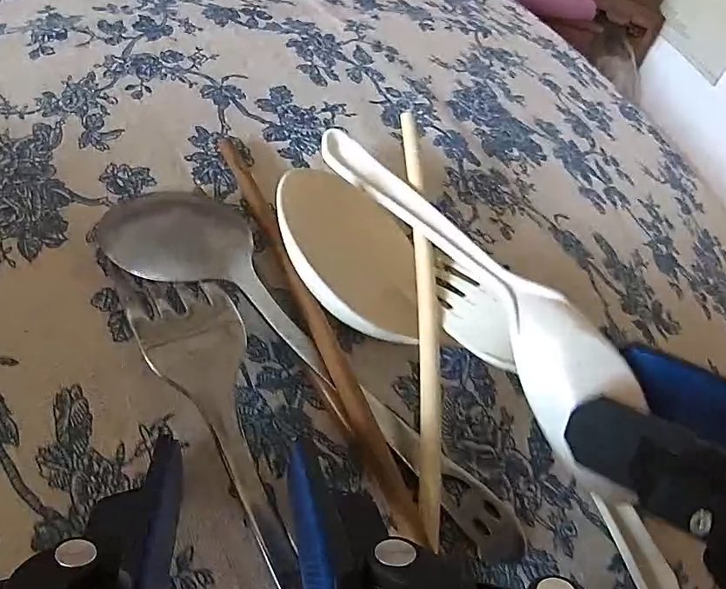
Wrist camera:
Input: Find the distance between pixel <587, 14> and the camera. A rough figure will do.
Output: roughly 0.95 metres
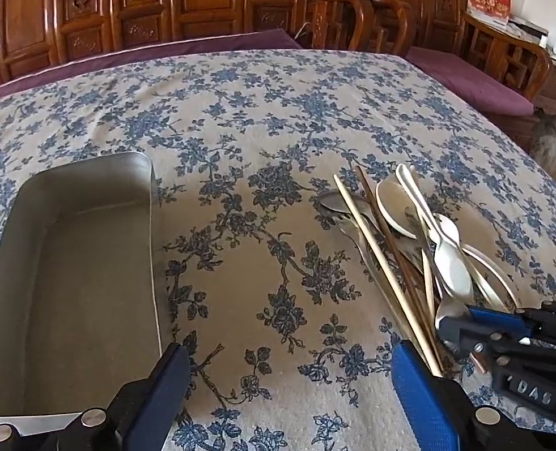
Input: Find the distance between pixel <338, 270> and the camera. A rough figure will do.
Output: roughly 0.26 metres
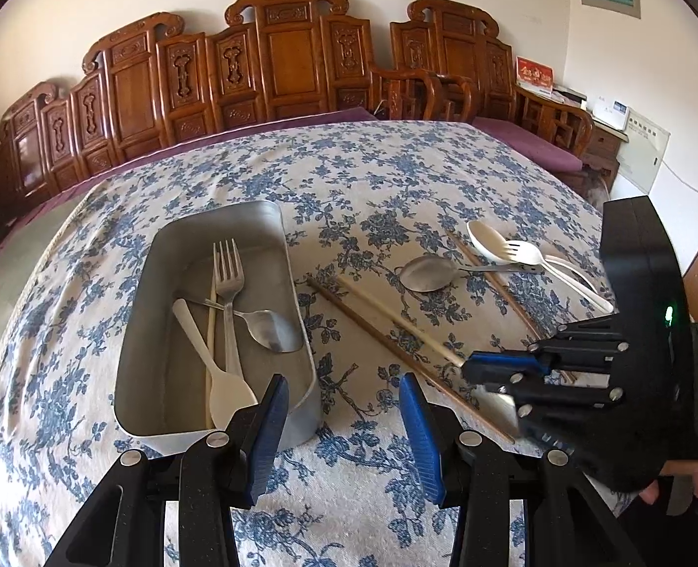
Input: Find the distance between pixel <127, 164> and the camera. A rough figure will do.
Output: roughly 0.96 metres
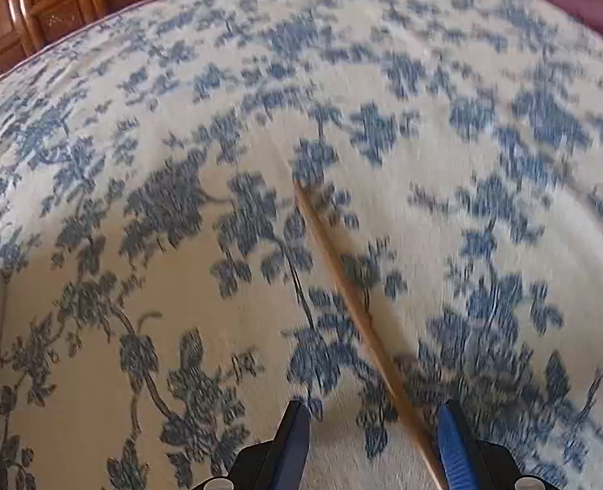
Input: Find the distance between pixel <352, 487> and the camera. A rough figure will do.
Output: roughly 0.11 metres
